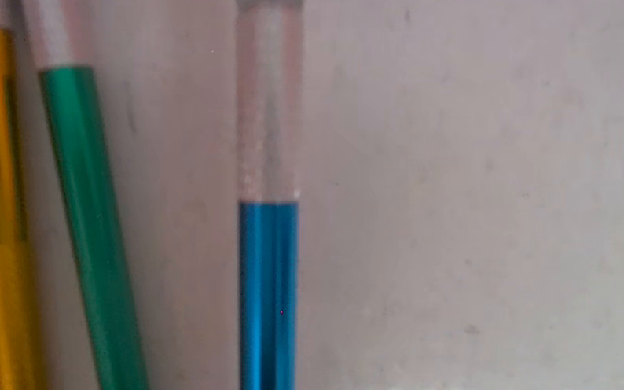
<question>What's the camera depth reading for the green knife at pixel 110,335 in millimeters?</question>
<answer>76</answer>
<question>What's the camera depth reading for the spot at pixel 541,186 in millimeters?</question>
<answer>89</answer>
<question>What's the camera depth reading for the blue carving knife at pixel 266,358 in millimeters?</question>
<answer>68</answer>
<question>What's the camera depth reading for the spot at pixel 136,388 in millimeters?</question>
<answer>78</answer>
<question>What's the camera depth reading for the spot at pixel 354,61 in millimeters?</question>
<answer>84</answer>
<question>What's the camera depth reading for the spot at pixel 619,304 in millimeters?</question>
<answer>93</answer>
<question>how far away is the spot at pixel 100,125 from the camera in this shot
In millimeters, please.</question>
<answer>76</answer>
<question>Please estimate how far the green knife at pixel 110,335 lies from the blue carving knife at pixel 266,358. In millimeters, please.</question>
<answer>26</answer>
